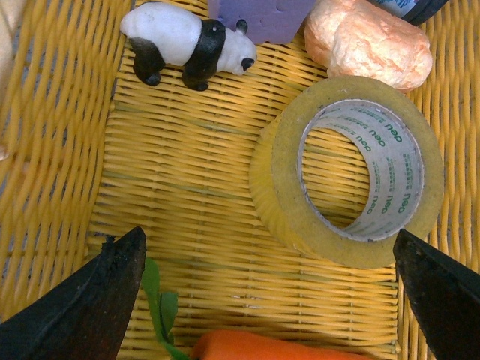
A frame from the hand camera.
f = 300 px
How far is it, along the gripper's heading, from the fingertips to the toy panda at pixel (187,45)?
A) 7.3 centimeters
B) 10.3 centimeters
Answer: B)
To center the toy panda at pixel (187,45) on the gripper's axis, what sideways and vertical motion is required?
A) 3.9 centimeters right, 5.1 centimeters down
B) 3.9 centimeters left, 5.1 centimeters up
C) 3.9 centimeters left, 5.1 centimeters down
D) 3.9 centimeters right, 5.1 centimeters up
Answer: B)
